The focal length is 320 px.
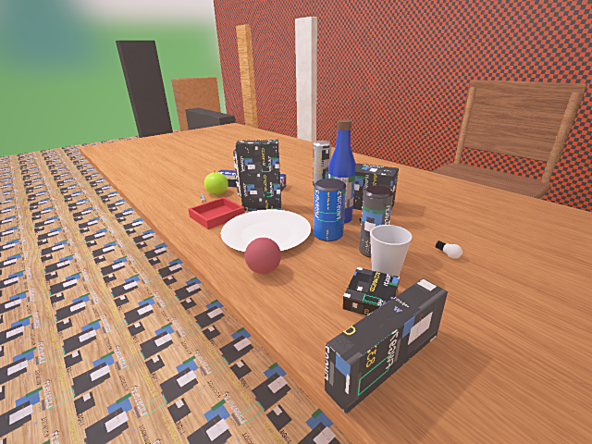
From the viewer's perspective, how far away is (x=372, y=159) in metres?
1.21

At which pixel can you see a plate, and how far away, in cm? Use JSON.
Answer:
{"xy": [266, 226], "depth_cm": 74.5}

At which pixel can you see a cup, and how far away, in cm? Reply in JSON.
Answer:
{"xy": [388, 252], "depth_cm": 52.8}

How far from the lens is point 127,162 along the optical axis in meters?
1.25

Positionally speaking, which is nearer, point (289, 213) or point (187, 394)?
point (289, 213)

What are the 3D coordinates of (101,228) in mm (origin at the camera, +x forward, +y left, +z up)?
(2075, 1266, -39)

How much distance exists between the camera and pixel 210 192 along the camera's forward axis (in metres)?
0.91

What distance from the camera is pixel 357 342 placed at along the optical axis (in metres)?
0.34

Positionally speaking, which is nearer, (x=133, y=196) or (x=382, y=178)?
(x=382, y=178)

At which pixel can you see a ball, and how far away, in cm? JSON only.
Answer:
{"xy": [263, 255], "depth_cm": 55.0}

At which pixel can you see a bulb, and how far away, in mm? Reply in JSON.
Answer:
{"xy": [450, 249], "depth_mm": 610}

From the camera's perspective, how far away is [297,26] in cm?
202.3

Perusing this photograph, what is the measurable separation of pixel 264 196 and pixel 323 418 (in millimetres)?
690

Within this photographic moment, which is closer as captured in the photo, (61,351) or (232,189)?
(232,189)

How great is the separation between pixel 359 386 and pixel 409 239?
26.5cm

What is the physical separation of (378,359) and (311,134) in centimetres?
203.5

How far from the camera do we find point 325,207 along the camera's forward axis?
2.121ft

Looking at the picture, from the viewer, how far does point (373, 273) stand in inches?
21.15

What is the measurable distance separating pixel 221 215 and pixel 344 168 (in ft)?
1.01

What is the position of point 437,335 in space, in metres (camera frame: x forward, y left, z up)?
(0.453, -0.200, -0.161)

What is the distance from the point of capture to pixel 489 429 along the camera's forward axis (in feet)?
1.11
